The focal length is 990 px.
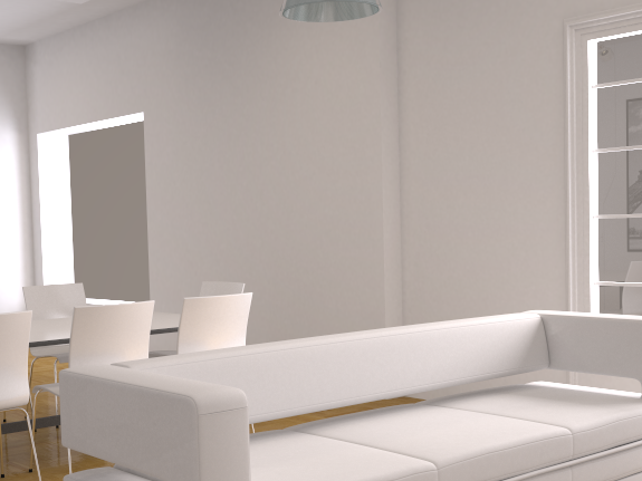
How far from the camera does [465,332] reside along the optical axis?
14.2 feet

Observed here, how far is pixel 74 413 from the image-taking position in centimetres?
311

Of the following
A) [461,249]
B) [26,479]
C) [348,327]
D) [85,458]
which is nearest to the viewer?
[26,479]

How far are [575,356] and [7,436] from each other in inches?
143

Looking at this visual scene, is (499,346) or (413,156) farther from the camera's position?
(413,156)

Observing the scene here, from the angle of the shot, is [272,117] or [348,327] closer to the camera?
[348,327]

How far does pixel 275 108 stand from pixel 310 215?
0.97 meters

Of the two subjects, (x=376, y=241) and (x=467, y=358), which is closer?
(x=467, y=358)

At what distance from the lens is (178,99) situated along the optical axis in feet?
30.2

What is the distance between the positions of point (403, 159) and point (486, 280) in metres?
1.15

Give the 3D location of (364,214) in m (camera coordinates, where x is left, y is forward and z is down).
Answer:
(-0.32, 7.42, -0.19)

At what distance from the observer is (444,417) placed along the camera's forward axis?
3.90 m

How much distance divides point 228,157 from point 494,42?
2.80m

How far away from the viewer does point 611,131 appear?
616 centimetres

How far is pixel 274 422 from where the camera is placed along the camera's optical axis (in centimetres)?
651

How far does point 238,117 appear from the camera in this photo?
28.0ft

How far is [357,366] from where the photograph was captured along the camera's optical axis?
3.87 m

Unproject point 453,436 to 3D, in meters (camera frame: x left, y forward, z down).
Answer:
(-0.47, 3.55, 0.70)

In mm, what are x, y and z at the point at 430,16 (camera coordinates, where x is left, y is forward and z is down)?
(-766, 7135, -1580)

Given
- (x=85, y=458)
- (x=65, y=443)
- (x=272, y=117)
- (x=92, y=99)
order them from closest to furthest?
(x=65, y=443) < (x=85, y=458) < (x=272, y=117) < (x=92, y=99)

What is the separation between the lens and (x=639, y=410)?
4060 mm

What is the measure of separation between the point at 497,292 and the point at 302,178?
197 centimetres

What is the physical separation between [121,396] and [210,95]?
619 cm
